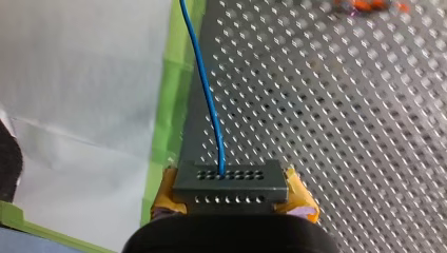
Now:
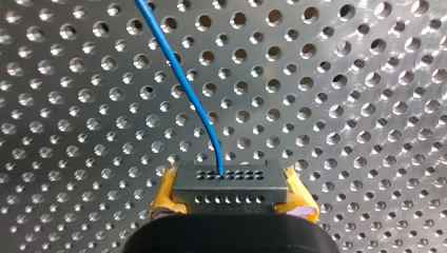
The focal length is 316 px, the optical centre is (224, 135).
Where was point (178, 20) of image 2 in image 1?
[330, 150]
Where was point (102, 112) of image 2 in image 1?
hidden
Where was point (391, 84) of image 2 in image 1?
[430, 209]
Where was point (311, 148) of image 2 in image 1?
[378, 228]
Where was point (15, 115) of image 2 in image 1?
hidden
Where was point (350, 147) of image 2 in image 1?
[400, 234]
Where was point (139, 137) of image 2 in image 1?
hidden
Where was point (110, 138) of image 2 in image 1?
hidden
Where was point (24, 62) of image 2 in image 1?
[248, 146]
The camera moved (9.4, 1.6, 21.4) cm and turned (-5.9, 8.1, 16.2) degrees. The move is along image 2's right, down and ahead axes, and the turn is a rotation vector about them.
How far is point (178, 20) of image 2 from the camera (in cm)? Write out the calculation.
In image 1: (330, 150)
Lens distortion: small
Without the rotation = (330, 150) rotated by (5.9, -8.1, -16.2) degrees = (279, 95)
Disparity in x = 279 - 178 = 101 px
Pixels from centre = 279 - 224 = 55 px
Depth = (focal length * move right - pixels from centre * move ahead) / disparity = (316 * 9.4 - 55 * 21.4) / 101 = (2970.4 - 1177) / 101 = 1793.4 / 101 = 17.8 cm
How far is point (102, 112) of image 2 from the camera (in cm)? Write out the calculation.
In image 1: hidden, so can't triangulate
Estimated depth ≈ 21.2 cm
